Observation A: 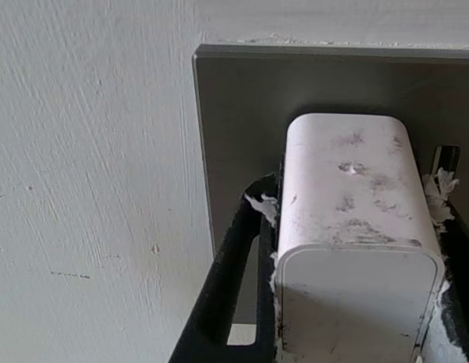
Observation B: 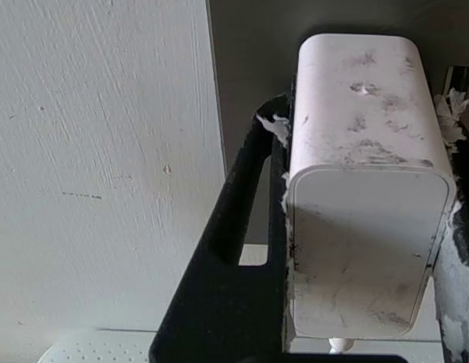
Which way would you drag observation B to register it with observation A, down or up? Down
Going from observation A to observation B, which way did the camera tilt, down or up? Down
